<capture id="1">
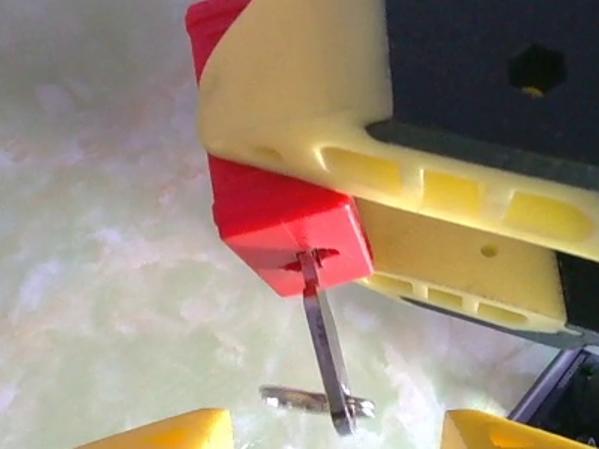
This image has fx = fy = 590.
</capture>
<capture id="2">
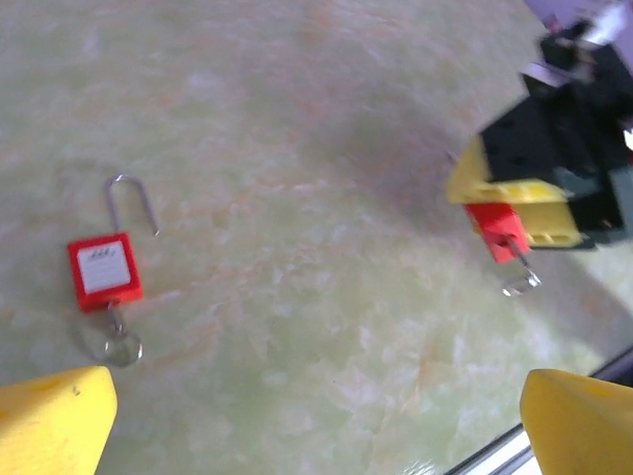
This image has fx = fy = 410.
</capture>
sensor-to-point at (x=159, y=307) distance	28.8 cm
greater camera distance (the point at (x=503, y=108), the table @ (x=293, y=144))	the point at (x=503, y=108)
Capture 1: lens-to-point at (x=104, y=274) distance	26.0 cm
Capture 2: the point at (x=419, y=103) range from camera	49.0 cm
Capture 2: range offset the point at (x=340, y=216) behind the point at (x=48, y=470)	30.2 cm
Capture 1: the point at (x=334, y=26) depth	6.9 cm
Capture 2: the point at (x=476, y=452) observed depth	31.3 cm
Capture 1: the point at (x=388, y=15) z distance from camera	6.5 cm
